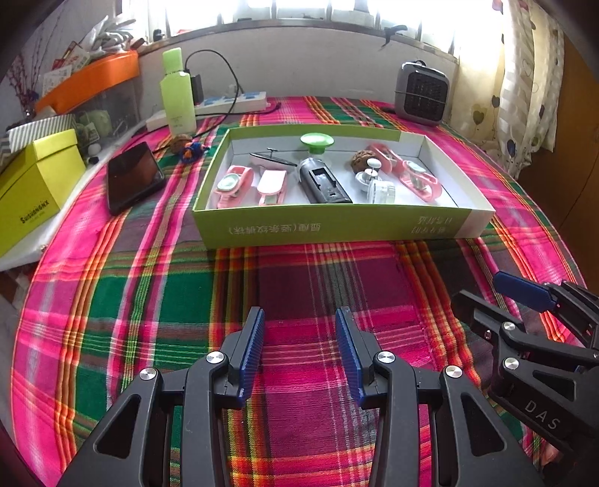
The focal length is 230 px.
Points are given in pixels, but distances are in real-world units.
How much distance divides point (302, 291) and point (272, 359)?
4.6 centimetres

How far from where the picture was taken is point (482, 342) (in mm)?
112

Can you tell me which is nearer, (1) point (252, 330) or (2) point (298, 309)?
(1) point (252, 330)

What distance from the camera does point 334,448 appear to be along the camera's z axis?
0.272 feet

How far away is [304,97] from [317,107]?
0.301 feet

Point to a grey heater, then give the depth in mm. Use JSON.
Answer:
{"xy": [423, 94], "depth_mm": 328}

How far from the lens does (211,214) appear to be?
131 millimetres

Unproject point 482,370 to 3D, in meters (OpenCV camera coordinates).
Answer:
(0.118, 0.075, 0.100)

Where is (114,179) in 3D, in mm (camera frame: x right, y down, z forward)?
(-237, -96, 213)

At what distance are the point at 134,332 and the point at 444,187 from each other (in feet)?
1.035

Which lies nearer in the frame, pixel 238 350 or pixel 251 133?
pixel 238 350

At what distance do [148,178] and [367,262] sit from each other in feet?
0.788

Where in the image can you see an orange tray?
(90, 79)

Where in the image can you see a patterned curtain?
(524, 94)

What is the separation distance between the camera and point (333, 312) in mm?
131

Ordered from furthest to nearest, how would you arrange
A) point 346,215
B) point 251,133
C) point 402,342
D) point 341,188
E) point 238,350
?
point 251,133 → point 341,188 → point 346,215 → point 402,342 → point 238,350

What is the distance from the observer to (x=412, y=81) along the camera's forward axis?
1.032 feet

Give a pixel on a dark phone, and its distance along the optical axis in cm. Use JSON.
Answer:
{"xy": [133, 176], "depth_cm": 21.4}

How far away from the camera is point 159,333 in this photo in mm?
118

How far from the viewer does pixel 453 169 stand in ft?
0.637

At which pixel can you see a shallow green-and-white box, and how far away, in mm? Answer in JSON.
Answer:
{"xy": [337, 225], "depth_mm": 147}

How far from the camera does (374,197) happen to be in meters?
0.165

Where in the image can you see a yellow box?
(34, 187)
